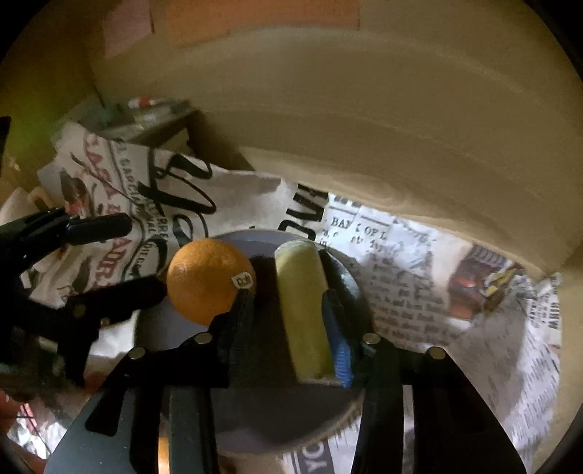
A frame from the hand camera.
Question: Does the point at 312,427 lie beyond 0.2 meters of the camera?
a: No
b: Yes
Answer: a: No

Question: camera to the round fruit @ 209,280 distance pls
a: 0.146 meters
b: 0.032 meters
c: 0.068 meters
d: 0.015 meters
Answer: a: 0.146 meters

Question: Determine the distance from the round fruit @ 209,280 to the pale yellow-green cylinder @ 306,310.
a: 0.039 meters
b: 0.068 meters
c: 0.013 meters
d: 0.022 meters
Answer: b: 0.068 meters

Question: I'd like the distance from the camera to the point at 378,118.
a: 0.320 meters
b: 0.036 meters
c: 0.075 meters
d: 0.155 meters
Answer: d: 0.155 meters

